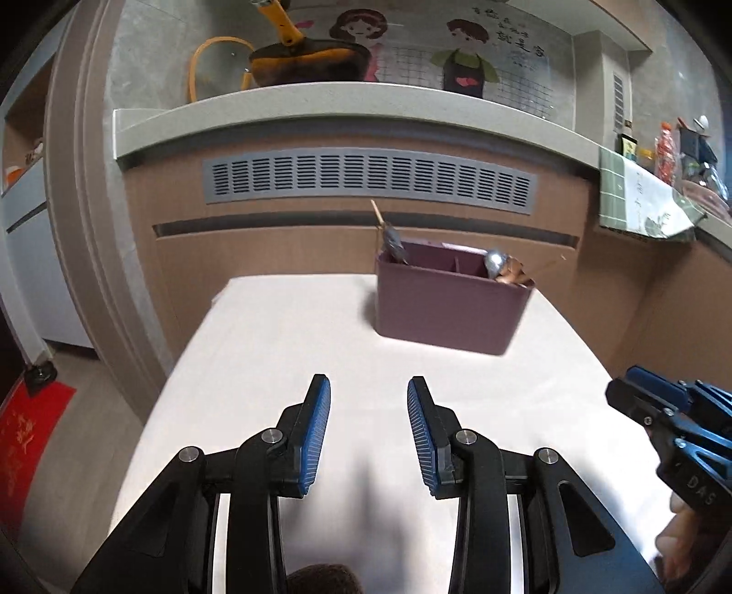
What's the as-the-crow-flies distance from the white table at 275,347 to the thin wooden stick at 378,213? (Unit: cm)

I'd say 22.1cm.

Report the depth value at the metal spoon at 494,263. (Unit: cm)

I'd estimate 34.0cm.

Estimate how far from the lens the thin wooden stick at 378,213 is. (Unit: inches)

I'd say 14.2in.

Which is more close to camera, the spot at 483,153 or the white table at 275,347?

the white table at 275,347

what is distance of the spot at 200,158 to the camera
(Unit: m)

I'd estimate 0.372m.

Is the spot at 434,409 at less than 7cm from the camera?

No.

